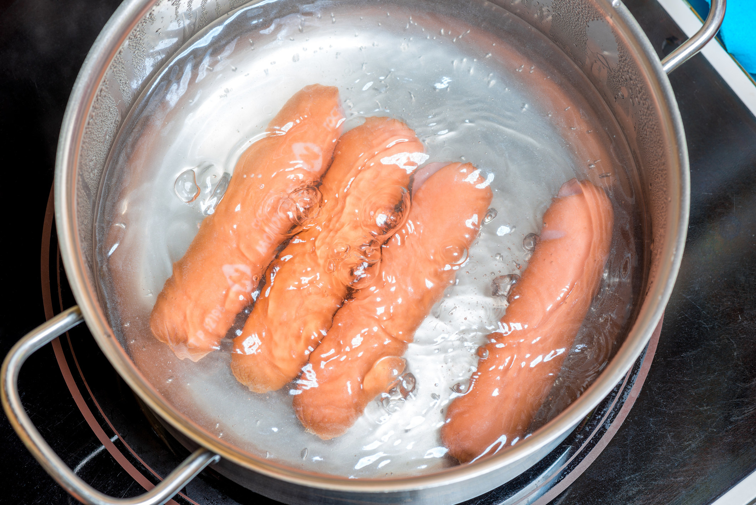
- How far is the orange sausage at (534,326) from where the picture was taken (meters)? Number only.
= 0.229
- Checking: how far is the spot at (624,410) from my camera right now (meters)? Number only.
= 0.228
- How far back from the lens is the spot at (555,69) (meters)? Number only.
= 0.262
